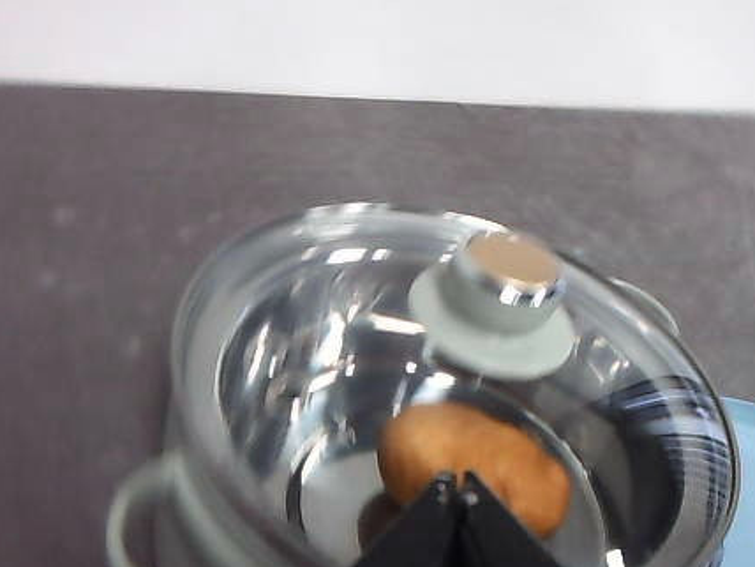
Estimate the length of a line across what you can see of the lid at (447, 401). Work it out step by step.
True size ≈ 24.7 cm
Edges: (173, 361), (728, 442)
Size in the image = √((728 - 173)² + (442 - 361)²) = 561 px
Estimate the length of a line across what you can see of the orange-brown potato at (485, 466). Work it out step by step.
True size ≈ 8.9 cm
Edges: (379, 442), (568, 485)
Size in the image = √((568 - 379)² + (485 - 442)²) = 194 px
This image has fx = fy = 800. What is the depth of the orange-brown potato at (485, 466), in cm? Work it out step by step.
Depth = focal length · true size / size in the image = 800 · 8.9 / 194 = 36.7 cm
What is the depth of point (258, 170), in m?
0.686
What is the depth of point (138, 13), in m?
0.711
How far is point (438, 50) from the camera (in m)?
0.866
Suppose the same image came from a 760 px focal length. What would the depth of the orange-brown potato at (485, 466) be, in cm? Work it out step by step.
Depth = focal length · true size / size in the image = 760 · 8.9 / 194 = 34.9 cm
